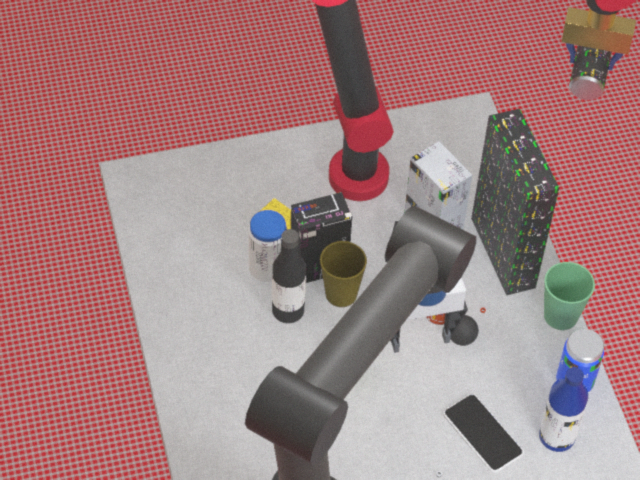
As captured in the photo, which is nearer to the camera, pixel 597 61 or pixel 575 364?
pixel 575 364

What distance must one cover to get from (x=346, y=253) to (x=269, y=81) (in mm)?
1662

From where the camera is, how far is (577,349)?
290.9 centimetres

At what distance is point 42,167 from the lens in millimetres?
4451

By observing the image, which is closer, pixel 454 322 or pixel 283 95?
pixel 454 322

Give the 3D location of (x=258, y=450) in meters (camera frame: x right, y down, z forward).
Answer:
(-0.107, 0.365, 2.914)

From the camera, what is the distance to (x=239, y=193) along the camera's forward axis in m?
3.241

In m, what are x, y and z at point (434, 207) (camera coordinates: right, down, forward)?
(0.212, -0.060, 3.101)

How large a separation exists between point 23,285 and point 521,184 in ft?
5.721

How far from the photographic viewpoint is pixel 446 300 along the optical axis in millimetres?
2791

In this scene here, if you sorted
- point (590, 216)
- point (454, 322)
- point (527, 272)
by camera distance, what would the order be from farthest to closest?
1. point (590, 216)
2. point (527, 272)
3. point (454, 322)

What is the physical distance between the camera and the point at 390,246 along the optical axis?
8.704 feet

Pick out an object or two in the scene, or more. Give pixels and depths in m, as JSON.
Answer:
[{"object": "box", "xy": [439, 184], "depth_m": 3.048}]

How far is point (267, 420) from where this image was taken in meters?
2.370

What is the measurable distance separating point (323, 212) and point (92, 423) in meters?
1.241

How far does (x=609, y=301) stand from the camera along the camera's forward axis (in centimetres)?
425.1

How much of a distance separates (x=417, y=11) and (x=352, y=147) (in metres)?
1.798

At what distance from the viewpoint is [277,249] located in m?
3.038
